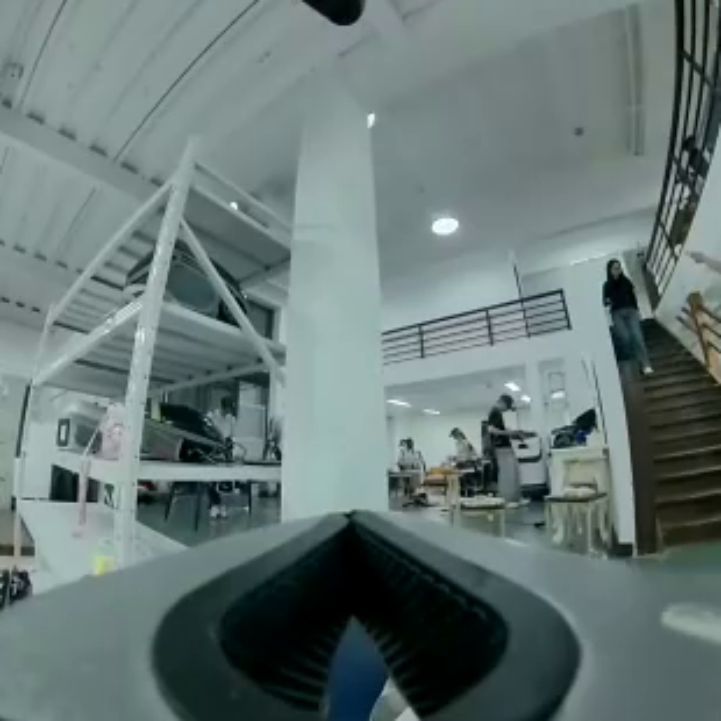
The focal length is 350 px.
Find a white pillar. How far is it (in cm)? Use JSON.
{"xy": [336, 389], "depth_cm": 97.2}
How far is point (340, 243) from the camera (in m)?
1.089
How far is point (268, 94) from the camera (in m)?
1.794
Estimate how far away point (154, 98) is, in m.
1.764
